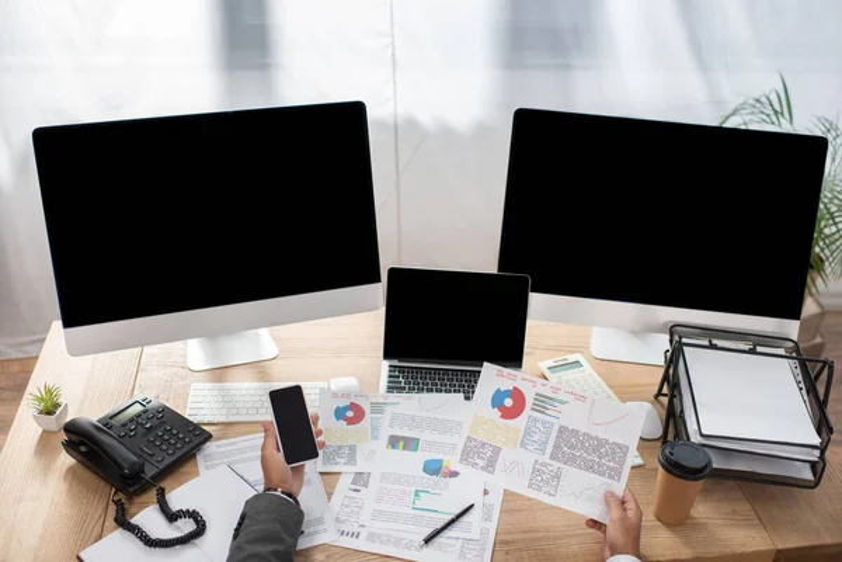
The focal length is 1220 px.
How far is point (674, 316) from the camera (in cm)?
241.1
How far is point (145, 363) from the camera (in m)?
2.461
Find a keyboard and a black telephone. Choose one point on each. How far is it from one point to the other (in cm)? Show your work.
Keyboard: at (240, 401), depth ≈ 235.7 cm
Black telephone: at (138, 455), depth ≈ 219.6 cm
Offset across the image ≈ 18.0 cm
Depth offset = 235.7 - 219.6 = 16.1 cm
Distance = √(offset across the image² + depth offset²) = √(18.0² + 16.1²) = 24.1 cm
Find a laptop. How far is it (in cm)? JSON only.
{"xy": [451, 328], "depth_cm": 237.9}
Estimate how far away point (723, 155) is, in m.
2.287
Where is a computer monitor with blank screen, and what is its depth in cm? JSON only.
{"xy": [209, 226], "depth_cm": 228.7}
